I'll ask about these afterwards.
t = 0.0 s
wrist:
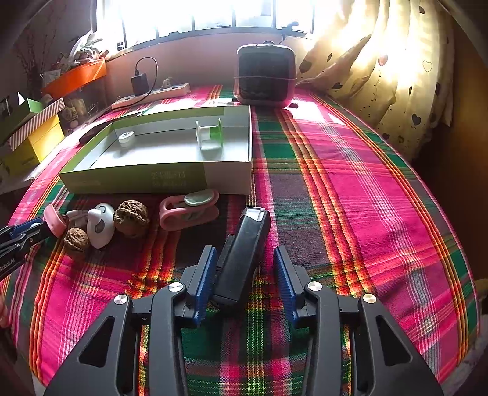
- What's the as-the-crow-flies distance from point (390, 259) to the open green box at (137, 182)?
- They're about 238 mm apart.
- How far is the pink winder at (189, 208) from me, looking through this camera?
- Its depth is about 133 mm.
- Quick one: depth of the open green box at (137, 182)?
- 159 mm or so.
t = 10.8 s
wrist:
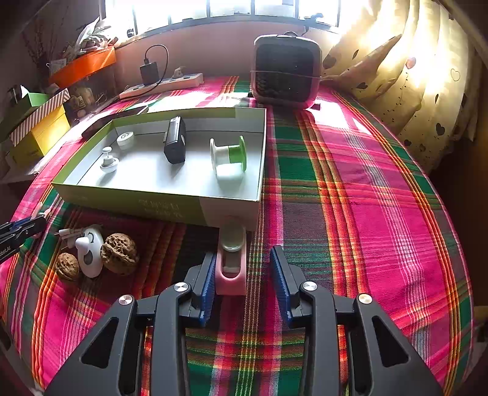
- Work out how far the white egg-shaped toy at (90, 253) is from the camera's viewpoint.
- Its depth is about 105 mm.
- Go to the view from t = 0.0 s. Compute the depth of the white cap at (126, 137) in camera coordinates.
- About 228 mm.
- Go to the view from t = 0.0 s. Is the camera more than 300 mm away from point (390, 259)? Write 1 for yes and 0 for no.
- 0
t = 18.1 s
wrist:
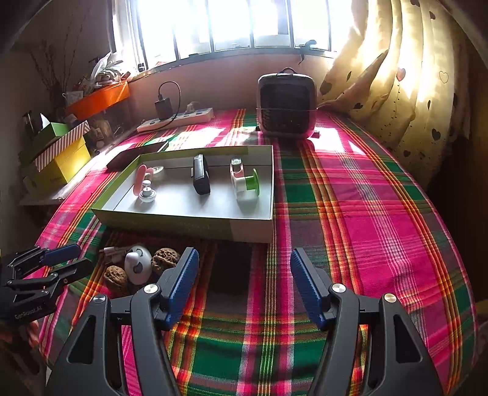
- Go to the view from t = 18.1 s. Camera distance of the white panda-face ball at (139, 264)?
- Roughly 156 mm.
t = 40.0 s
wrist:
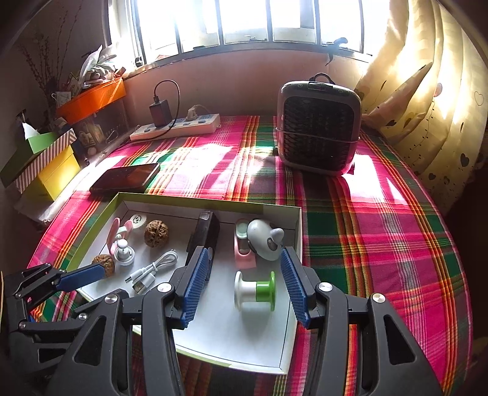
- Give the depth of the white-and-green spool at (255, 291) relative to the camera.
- It's roughly 132 mm from the lens.
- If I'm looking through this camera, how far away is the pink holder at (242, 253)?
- Close to 164 mm.
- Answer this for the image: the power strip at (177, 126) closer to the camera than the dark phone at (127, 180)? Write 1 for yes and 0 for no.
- 0
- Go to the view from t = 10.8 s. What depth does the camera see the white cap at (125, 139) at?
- 206 mm.
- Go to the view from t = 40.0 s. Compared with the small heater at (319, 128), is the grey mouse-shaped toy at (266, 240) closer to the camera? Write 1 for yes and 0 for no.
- 1
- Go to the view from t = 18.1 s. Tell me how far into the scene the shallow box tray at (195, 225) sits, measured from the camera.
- Estimated at 180 mm.
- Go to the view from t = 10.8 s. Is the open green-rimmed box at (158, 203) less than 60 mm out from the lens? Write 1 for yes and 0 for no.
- 0
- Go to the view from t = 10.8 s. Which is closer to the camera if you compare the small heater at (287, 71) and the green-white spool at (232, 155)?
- The green-white spool is the nearer one.
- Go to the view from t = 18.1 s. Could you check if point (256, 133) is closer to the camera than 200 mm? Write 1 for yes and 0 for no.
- 0
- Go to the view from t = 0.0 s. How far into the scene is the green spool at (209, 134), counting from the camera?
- The depth is 195 mm.
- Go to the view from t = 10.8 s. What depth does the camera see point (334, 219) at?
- I'd say 146 mm.
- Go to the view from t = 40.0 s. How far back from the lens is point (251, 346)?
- About 120 mm from the camera.
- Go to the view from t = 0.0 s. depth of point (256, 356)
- Maybe 81 mm.
